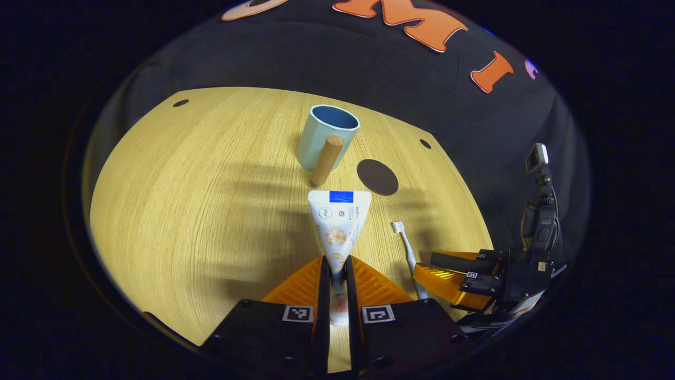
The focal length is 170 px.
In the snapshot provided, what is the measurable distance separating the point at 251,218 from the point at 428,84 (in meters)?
0.688

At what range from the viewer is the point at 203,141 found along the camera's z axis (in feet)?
0.793

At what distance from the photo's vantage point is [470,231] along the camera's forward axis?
1.186ft

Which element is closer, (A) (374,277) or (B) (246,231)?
(A) (374,277)

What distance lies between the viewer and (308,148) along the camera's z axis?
0.828ft

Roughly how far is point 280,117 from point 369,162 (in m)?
0.248

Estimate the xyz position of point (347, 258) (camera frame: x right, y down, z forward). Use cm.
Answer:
(0.9, 6.5, 14.0)

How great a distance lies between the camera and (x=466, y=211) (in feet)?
1.345

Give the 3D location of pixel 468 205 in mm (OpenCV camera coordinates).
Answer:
(432, 42, 434)

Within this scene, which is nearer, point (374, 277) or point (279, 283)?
point (374, 277)

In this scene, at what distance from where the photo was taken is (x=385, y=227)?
0.896ft

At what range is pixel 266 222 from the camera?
211mm

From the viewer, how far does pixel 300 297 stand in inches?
3.31

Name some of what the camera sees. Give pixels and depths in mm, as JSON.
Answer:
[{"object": "toothpaste tube", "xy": [339, 227], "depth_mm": 125}]

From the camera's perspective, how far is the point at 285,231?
21.3cm

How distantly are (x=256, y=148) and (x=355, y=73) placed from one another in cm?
41.9

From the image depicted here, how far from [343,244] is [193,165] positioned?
0.284 metres

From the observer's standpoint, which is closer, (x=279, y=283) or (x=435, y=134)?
(x=279, y=283)
